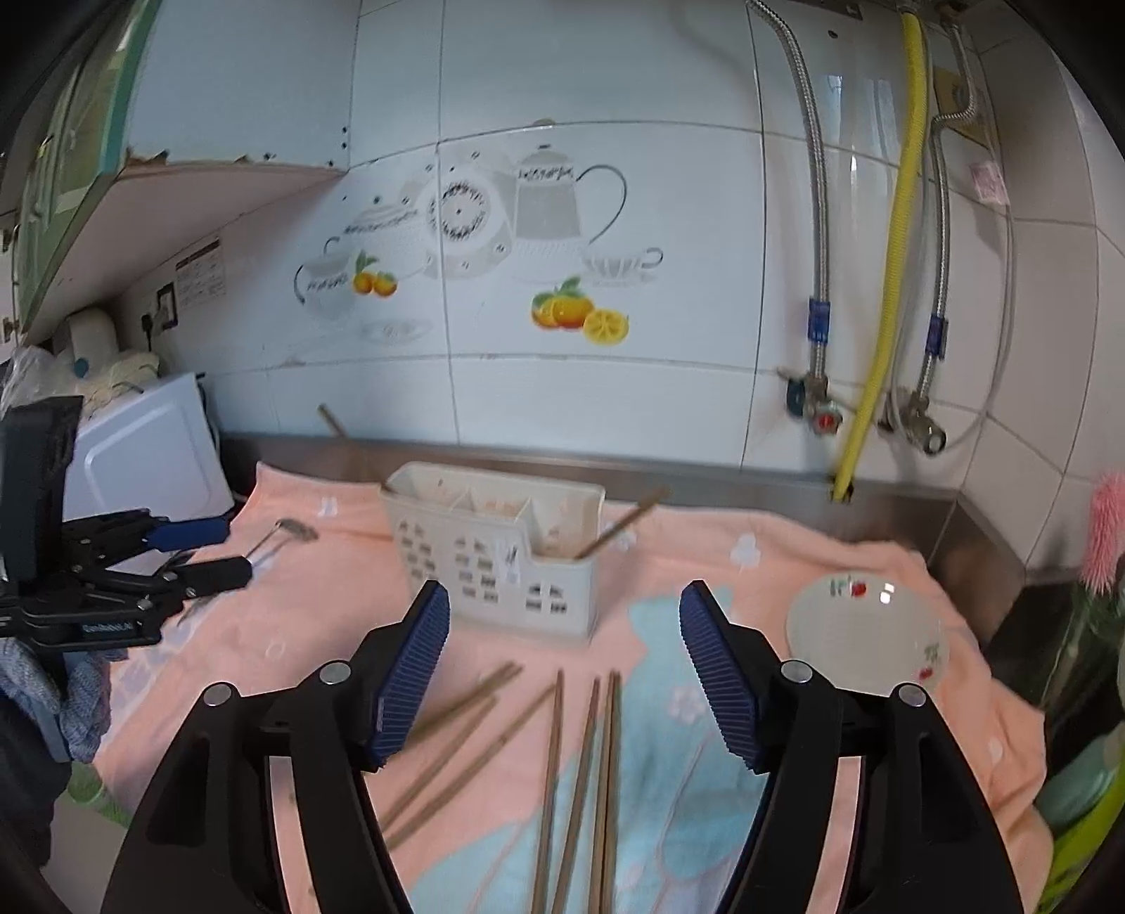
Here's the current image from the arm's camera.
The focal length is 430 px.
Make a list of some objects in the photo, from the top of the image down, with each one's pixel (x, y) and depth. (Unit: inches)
white plate: [864, 632]; 13.6 in
wooden chopstick: [424, 728]; 11.7 in
wooden chopstick: [478, 763]; 10.7 in
wooden chopstick: [429, 774]; 10.3 in

